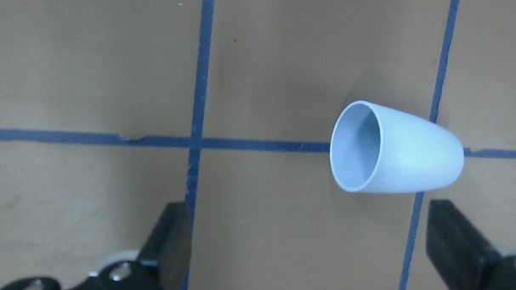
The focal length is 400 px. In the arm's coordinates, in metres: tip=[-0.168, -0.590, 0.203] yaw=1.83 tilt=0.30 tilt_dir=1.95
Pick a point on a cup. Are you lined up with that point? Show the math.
Cup: at (386, 150)
Spot straight below the gripper: (229, 121)
Error right in the picture ≈ 0.113 m
Error up in the picture ≈ -0.018 m
Picture right, in the arm's axes = (cos(yaw), sin(yaw)) = (cos(1.83), sin(1.83)) = (-0.256, 0.967)
Picture up, in the arm's axes = (-sin(yaw), cos(yaw)) = (-0.967, -0.256)
Move = error right · picture right + error up · picture up = 0.113 · (-0.256, 0.967) + (-0.018) · (-0.967, -0.256) = (-0.012, 0.114) m
Target = tip + move = (-0.168, -0.590) + (-0.012, 0.114) = (-0.180, -0.476) m
Distance to move = √((-0.012)² + 0.114²) = 0.115 m
Lined up (within 0.02 m)? 0.115 ≥ 0.02, so no
